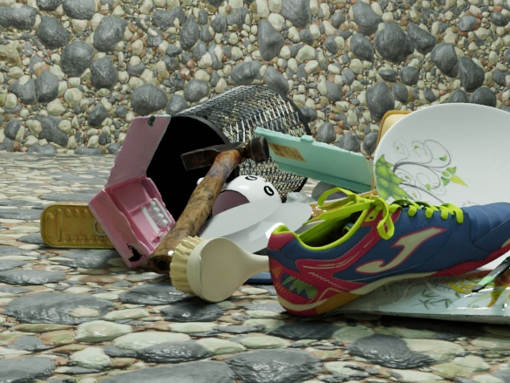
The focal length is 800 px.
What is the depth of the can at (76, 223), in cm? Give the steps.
Endpoints: (41, 237), (108, 237)
Physical size ≈ 8.3 cm
Size in the image = 108 - 41 = 67 px
Distance = focal length × physical size / size in the image = 800 × 8.3 / 67 = 99.1 cm
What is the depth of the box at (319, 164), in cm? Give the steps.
Endpoints: (254, 134), (371, 168)
Physical size ≈ 16.5 cm
Size in the image = √((371 - 254)² + (168 - 134)²) = 122 px
Distance = focal length × physical size / size in the image = 800 × 16.5 / 122 = 108.2 cm
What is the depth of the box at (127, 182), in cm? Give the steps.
Endpoints: (135, 117), (141, 266)
Physical size ≈ 17.6 cm
Size in the image = √((141 - 135)² + (266 - 117)²) = 149 px
Distance = focal length × physical size / size in the image = 800 × 17.6 / 149 = 94.5 cm
